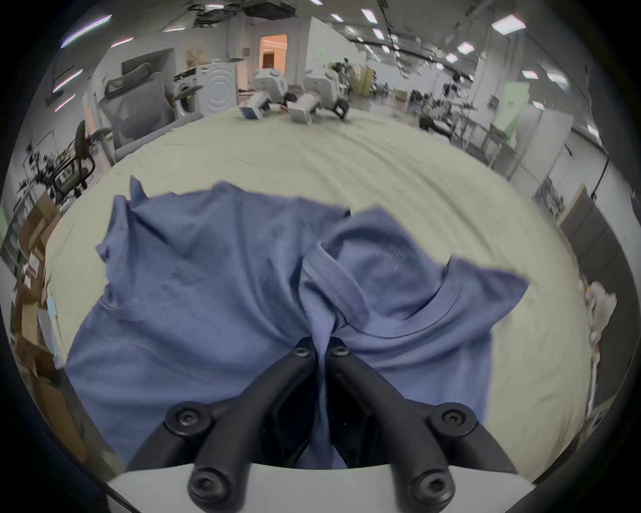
The range from the camera to the point at 191,169 is 0.253 m.
The range from the camera to the point at 177,153 is 0.302 m.
The range from the camera to the point at 369,285 is 0.166 m.
The range from the camera to the point at 410,389 is 0.121 m.
The range from the camera to the point at 191,276 is 0.159 m.
The range from the camera to the point at 377,219 is 0.181 m.
